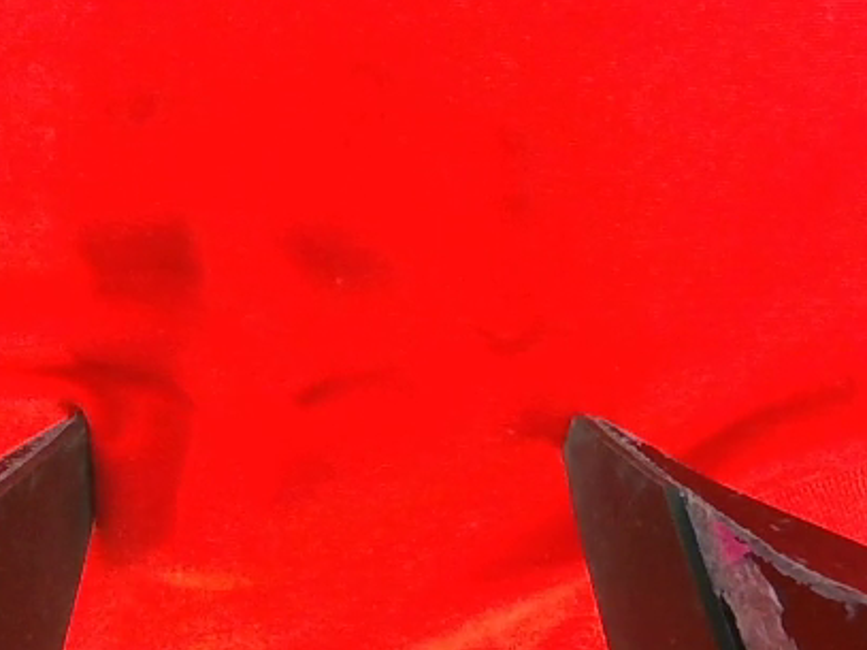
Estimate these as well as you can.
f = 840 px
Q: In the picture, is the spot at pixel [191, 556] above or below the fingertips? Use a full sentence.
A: In the picture, the spot at pixel [191, 556] is below the fingertips.
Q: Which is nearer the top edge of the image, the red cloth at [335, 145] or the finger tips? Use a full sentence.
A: The red cloth at [335, 145] is closer to the top edge than the finger tips.
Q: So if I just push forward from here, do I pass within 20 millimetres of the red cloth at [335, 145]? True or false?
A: false
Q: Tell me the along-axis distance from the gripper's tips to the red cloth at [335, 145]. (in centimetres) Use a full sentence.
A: Moving straight along its axis, the tool tip reaches the level of the red cloth at [335, 145] after 2.9 centimetres.
